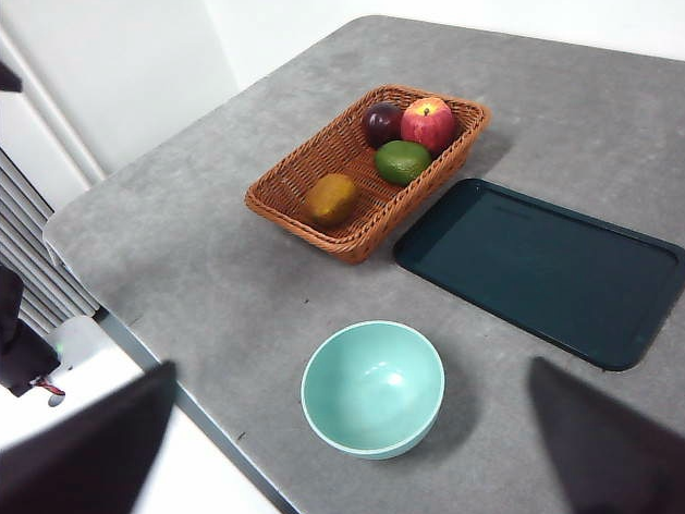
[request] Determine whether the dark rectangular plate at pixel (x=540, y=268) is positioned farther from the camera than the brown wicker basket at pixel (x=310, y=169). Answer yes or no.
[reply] no
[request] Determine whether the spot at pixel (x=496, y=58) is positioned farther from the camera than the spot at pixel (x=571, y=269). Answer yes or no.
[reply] yes
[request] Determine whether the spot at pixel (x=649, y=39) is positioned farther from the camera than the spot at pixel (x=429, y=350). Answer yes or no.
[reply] yes
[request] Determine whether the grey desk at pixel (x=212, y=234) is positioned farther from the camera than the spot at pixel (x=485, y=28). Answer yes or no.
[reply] no
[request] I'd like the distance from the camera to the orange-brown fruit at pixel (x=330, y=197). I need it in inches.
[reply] roughly 23.2in
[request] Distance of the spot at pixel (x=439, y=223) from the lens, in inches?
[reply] roughly 22.9in
